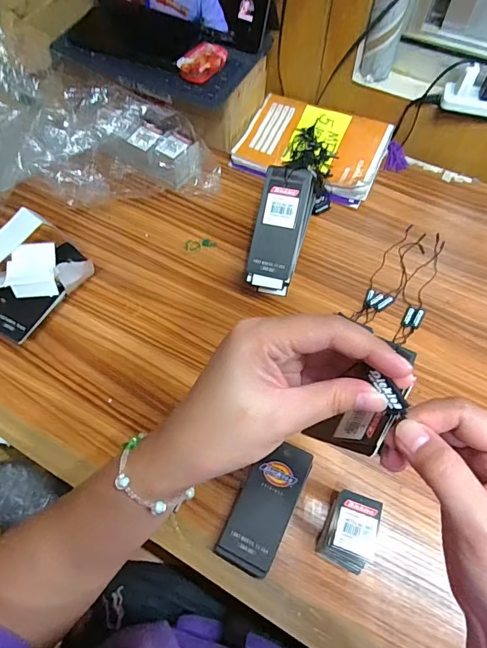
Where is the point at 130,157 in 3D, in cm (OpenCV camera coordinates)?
(-16.0, -23.5, 57.5)

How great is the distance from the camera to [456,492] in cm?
17.4

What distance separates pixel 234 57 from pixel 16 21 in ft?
0.920

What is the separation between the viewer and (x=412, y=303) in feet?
1.627

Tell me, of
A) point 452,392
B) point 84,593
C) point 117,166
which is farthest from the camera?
point 117,166

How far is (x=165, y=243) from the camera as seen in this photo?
0.545 meters

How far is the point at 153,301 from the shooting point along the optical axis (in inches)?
19.87

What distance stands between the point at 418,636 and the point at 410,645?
10 millimetres

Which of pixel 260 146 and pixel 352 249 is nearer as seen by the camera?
pixel 352 249

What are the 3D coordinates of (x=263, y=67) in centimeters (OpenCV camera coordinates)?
(2.8, -36.3, 57.3)

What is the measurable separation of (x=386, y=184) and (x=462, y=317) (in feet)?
0.751

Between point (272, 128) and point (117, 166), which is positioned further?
point (272, 128)

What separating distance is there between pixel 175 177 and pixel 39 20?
26.4 centimetres

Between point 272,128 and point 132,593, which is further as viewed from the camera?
point 272,128

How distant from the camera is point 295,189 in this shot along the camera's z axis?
44.6 cm

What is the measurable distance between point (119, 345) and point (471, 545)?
39.1 cm

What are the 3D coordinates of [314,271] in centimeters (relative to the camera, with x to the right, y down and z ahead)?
(9.2, -6.8, 52.5)

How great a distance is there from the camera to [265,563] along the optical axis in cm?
35.5

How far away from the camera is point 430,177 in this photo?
59.4 centimetres

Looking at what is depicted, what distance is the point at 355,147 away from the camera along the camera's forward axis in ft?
1.965

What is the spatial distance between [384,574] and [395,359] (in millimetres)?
295

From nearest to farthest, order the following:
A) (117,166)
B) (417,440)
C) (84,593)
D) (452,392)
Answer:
(417,440) → (84,593) → (452,392) → (117,166)

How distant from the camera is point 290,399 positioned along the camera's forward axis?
193mm
